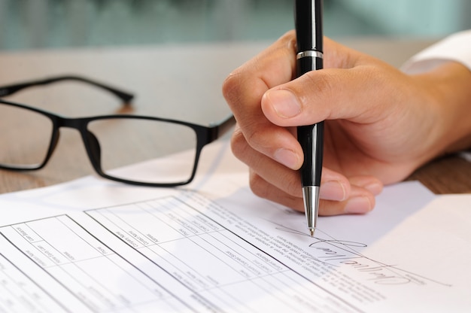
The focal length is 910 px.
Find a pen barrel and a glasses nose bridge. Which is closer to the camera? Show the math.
Pen barrel: at (311, 153), depth ≈ 36.2 cm
Glasses nose bridge: at (71, 123), depth ≈ 43.1 cm
Depths: 36.2 < 43.1
Closer: pen barrel
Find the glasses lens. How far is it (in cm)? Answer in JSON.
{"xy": [145, 150], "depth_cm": 47.0}
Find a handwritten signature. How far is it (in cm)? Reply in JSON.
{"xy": [357, 260], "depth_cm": 34.3}
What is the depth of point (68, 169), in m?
0.439
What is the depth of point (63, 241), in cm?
35.0
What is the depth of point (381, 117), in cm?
39.2
